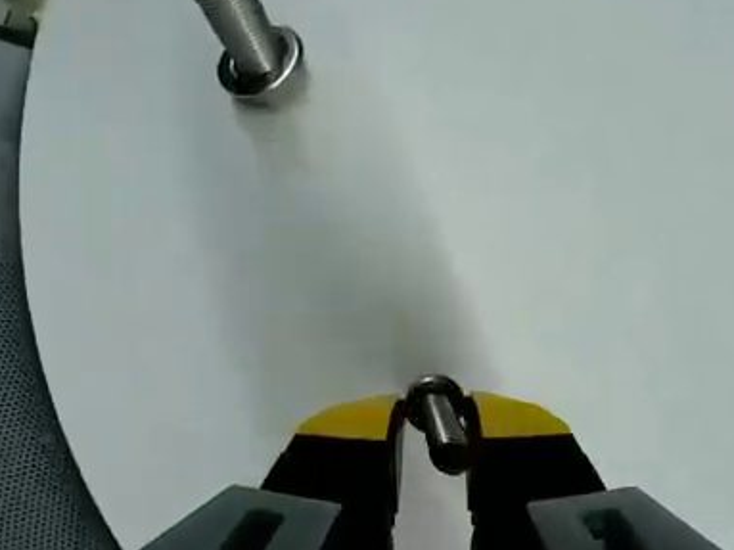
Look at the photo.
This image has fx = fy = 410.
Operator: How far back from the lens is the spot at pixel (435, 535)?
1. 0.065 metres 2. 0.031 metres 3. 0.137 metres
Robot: 3. 0.137 metres
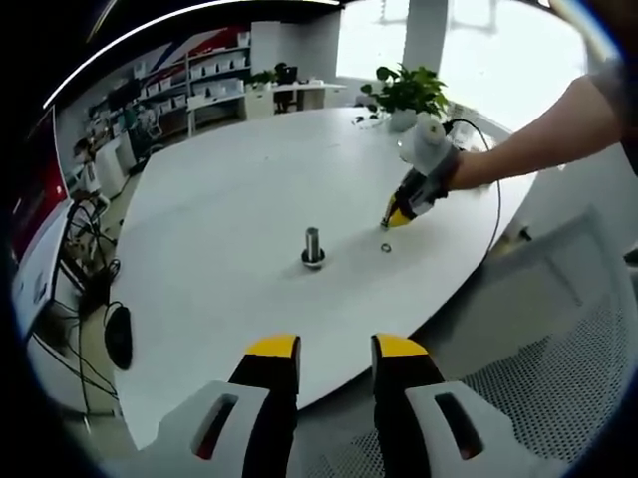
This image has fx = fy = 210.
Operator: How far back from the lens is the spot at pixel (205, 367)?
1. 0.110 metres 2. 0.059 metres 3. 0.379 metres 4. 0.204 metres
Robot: 4. 0.204 metres
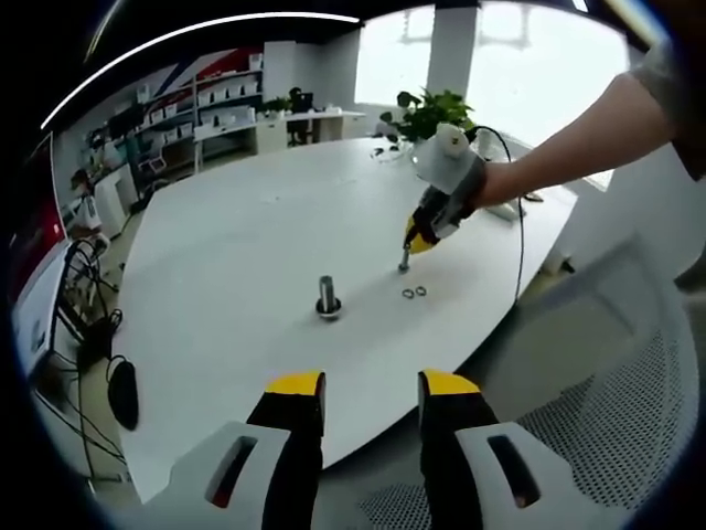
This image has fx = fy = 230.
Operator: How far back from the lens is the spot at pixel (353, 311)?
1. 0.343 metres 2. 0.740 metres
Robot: 1. 0.343 metres
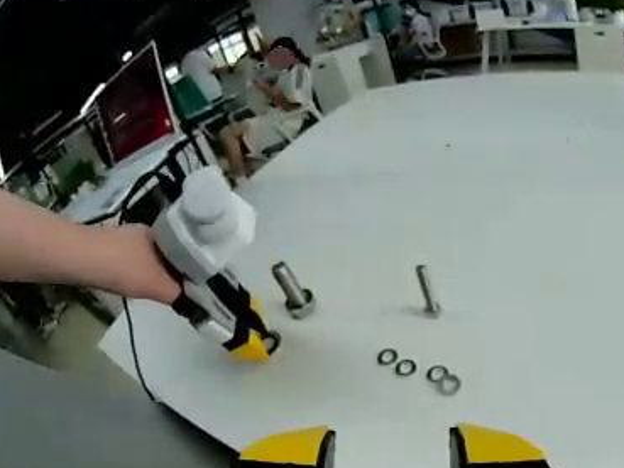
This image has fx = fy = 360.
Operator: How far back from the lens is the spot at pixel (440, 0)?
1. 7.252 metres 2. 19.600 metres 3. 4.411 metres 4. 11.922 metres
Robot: 3. 4.411 metres
